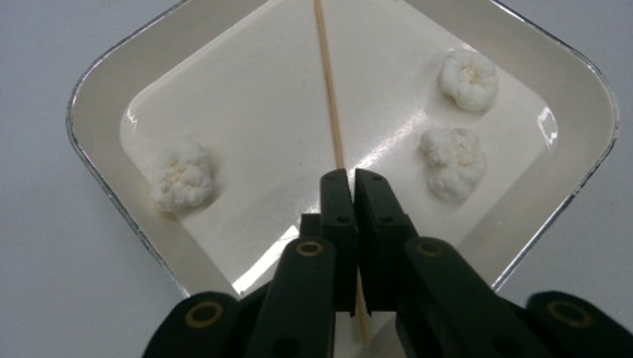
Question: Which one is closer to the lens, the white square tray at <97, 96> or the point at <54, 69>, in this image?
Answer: white square tray at <97, 96>

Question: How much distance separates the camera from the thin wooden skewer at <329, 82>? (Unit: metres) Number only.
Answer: 0.133

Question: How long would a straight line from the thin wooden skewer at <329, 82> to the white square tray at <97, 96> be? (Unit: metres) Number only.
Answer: 0.089

